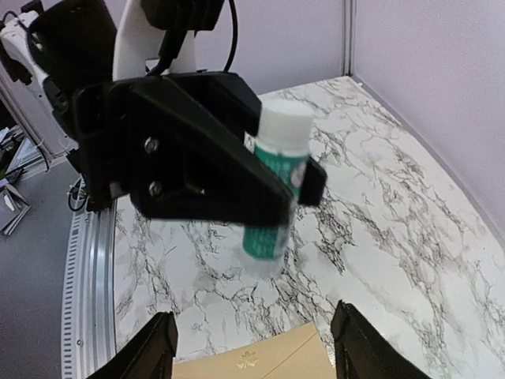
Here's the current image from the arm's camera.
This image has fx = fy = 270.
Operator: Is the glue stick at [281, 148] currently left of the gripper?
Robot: no
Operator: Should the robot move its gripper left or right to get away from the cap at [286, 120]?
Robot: left
